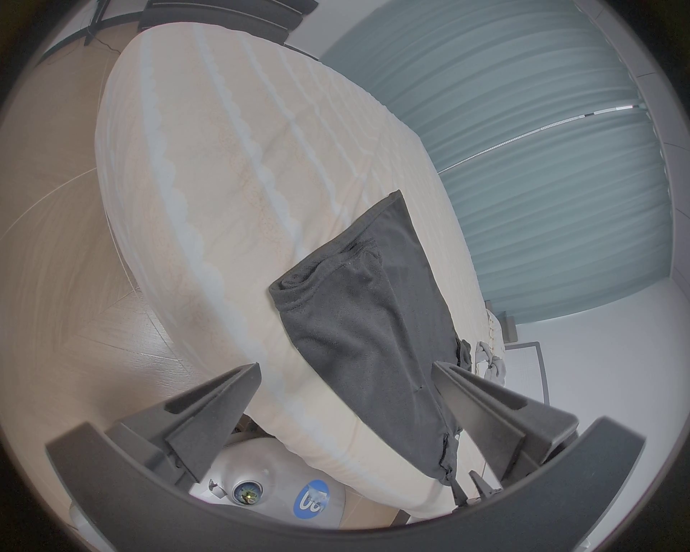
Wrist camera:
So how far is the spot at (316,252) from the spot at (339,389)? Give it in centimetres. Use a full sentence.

The 3D distance between the spot at (316,252) and the spot at (339,389) comes to 12.0cm.

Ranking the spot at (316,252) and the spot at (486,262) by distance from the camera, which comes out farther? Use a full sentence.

Of the spot at (316,252) and the spot at (486,262), the camera is farther from the spot at (486,262).

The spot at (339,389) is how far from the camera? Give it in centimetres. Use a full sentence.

The camera is separated from the spot at (339,389) by 14.5cm.

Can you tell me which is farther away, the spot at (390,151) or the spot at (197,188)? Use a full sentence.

Ranking the spot at (390,151) and the spot at (197,188) by depth, the farther comes out as the spot at (390,151).

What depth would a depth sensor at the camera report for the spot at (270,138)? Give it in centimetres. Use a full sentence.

The camera's distance to the spot at (270,138) comes out to 15.1cm.

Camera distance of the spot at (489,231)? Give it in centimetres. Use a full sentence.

The distance from the camera to the spot at (489,231) is 132.3cm.

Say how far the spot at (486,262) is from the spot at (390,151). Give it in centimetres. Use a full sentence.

The real-world distance between the spot at (486,262) and the spot at (390,151) is approximately 160.1cm.

